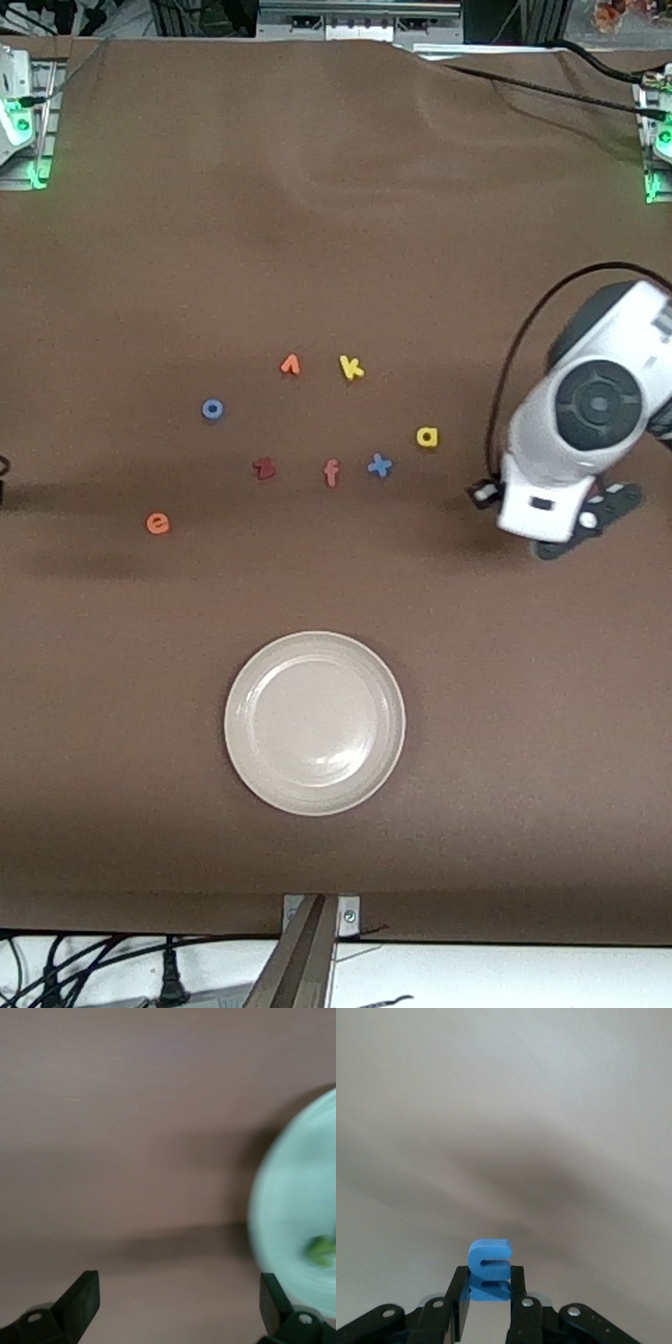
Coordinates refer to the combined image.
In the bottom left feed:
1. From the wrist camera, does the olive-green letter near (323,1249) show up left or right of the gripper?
Right, no doubt.
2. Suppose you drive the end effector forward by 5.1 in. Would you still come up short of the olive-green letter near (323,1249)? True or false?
false
